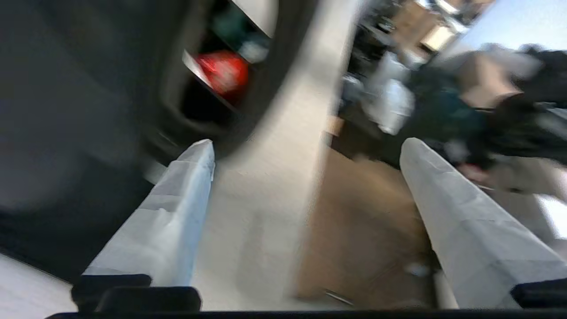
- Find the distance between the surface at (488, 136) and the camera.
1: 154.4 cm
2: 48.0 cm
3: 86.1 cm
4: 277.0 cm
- 2
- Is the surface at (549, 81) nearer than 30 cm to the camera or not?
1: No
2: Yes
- 1
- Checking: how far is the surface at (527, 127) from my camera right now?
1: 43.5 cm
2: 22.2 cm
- 1
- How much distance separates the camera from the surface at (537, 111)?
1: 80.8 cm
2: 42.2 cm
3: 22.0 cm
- 2
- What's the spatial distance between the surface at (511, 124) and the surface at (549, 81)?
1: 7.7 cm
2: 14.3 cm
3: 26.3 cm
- 1
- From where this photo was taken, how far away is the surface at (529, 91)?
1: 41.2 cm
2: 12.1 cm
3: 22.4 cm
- 1
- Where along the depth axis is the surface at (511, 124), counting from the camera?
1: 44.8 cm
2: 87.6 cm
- 1
